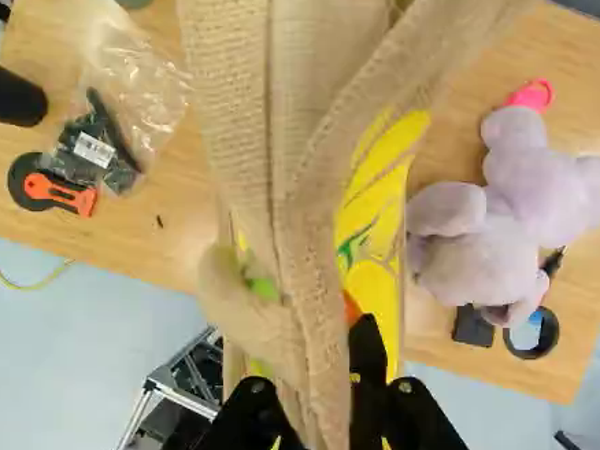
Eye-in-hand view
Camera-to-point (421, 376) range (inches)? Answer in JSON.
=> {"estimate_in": 46.6}
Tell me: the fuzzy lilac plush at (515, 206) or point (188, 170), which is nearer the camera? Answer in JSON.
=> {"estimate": "fuzzy lilac plush at (515, 206)"}
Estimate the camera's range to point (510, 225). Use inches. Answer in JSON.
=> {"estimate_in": 13.5}
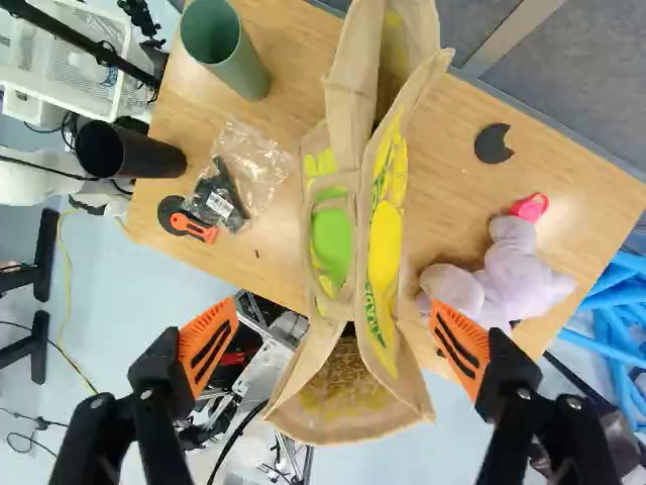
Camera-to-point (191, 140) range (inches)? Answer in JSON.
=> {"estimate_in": 20.2}
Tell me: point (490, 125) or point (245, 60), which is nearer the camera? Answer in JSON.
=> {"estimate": "point (245, 60)"}
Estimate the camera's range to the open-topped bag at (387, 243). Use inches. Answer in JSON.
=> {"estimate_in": 17.3}
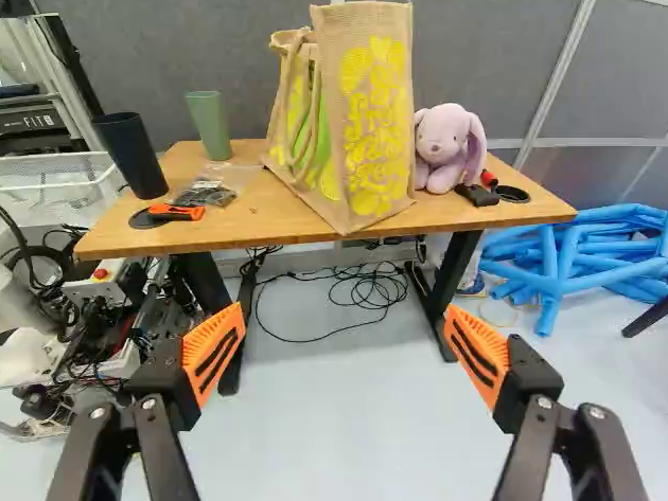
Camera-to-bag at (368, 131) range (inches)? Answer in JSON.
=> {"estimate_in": 16.4}
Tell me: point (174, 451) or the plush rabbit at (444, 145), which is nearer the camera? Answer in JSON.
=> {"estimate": "point (174, 451)"}
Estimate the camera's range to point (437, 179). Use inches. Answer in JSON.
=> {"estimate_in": 23.7}
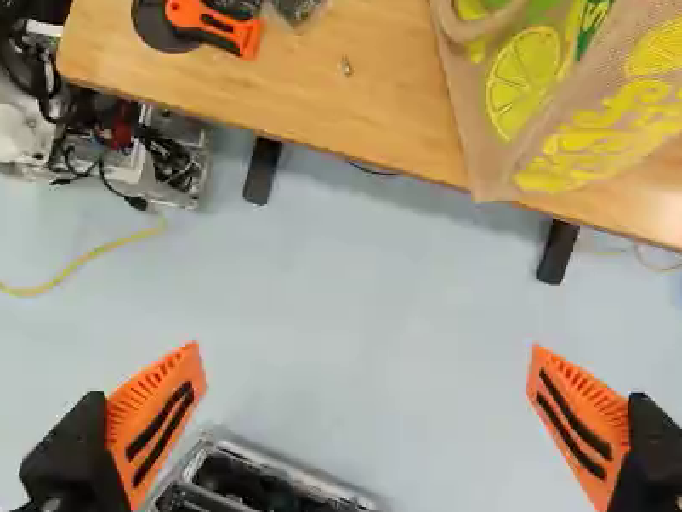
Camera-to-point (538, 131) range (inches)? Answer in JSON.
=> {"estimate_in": 12.5}
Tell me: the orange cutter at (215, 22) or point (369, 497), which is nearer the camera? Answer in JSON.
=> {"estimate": "orange cutter at (215, 22)"}
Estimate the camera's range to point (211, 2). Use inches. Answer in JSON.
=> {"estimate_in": 18.1}
